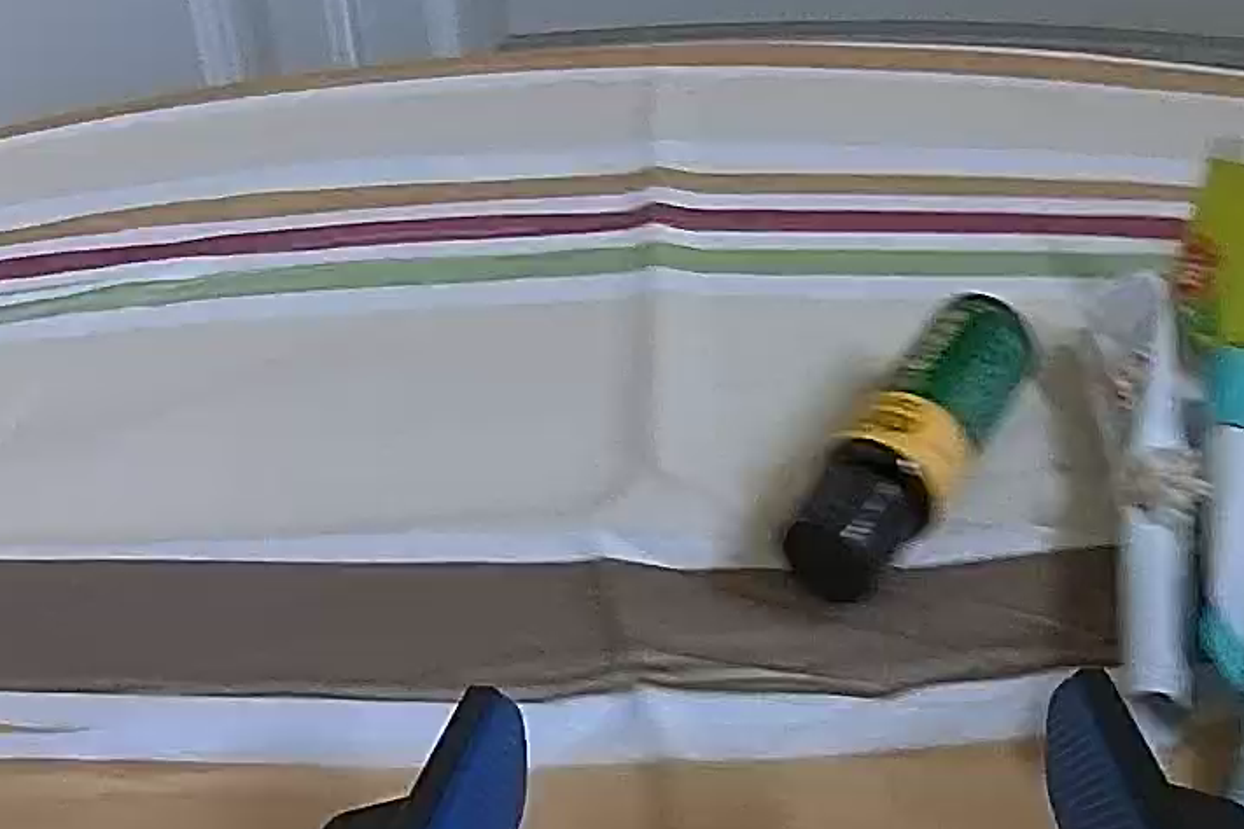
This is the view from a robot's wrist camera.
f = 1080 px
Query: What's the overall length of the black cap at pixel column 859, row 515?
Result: 1.0 in
